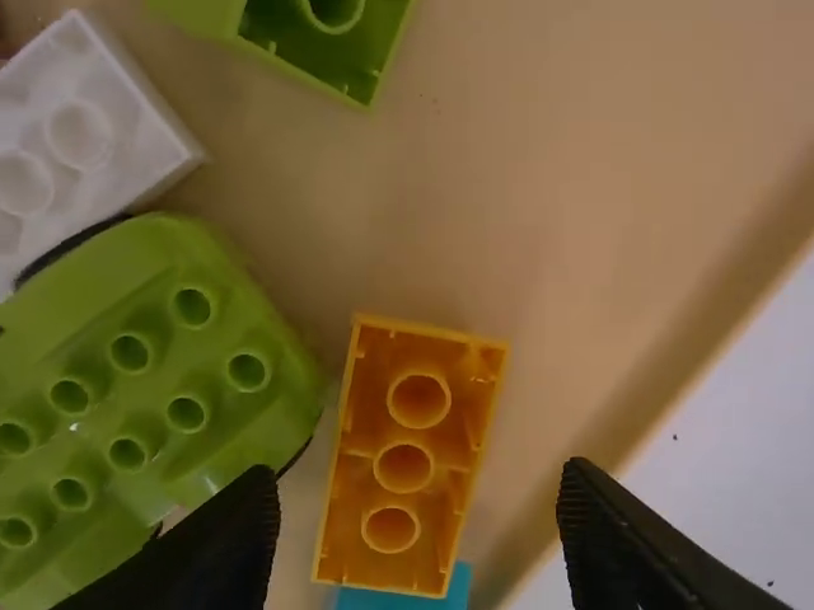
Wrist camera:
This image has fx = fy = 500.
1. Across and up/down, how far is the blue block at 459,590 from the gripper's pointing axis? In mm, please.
10 mm to the right, 46 mm down
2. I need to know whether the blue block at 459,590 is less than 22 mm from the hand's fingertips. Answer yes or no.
no
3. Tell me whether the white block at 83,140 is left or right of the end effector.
left
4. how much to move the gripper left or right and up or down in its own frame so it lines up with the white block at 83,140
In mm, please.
65 mm to the left, 60 mm up
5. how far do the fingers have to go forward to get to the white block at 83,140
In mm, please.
29 mm
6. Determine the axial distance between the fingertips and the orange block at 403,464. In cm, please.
1.4 cm
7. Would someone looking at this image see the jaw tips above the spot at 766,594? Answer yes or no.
yes
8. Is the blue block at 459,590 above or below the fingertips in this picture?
below
